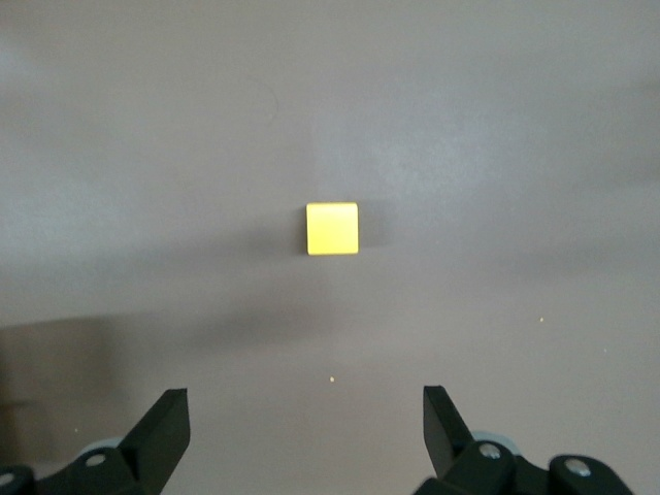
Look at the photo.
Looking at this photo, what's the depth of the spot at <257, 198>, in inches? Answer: ~17.2in
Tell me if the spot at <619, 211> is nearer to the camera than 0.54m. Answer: yes
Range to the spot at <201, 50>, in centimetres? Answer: ~42.0cm
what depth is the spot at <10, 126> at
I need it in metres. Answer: ~0.431m
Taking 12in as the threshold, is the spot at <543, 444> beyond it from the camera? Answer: yes
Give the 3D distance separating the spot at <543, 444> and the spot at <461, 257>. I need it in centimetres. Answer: ~24.5cm
